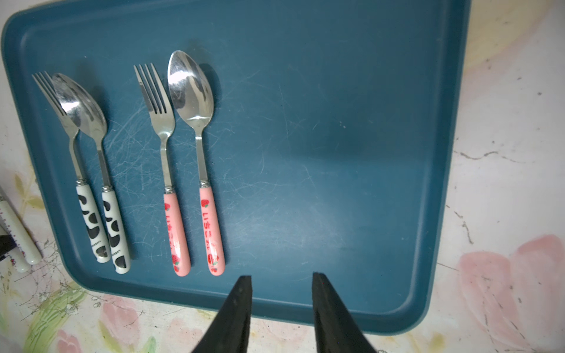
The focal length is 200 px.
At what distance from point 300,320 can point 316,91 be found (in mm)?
194

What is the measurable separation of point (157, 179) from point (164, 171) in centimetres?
1.6

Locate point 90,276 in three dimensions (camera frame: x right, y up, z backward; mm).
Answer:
(-228, -116, -239)

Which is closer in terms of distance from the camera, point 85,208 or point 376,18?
point 376,18

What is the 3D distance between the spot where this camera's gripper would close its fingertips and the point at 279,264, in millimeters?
95

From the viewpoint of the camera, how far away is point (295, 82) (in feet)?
0.499

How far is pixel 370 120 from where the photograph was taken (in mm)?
148

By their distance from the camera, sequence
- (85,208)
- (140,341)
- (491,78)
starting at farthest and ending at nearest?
(140,341) → (85,208) → (491,78)

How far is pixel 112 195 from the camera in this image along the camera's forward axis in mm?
200

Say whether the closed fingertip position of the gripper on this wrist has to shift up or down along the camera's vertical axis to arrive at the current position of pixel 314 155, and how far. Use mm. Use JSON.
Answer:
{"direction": "up", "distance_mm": 64}

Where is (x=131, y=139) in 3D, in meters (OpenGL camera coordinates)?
(-0.140, 0.030, -0.187)

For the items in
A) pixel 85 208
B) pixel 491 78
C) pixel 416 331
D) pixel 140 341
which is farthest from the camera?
pixel 140 341

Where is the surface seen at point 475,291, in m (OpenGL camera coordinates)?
(0.162, -0.091, -0.162)

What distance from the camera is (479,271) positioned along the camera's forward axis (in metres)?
0.159

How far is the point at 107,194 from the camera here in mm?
197

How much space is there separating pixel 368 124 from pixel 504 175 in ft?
0.334

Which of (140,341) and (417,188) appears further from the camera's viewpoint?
(140,341)

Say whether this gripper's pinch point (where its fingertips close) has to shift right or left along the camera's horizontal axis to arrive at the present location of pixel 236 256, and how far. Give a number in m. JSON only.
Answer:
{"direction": "left", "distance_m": 0.042}

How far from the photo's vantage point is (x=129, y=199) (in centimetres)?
20.1

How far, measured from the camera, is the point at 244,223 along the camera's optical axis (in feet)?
0.603

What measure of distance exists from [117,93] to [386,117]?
0.232 metres

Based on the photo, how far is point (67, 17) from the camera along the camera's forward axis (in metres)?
0.176

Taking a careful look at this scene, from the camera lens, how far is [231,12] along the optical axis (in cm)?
15.1

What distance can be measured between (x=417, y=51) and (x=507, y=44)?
0.054m

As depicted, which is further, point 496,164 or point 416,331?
point 416,331

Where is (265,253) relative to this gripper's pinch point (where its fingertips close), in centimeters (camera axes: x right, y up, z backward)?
(-1.3, -1.9, -9.1)

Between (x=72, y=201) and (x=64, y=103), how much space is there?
99 millimetres
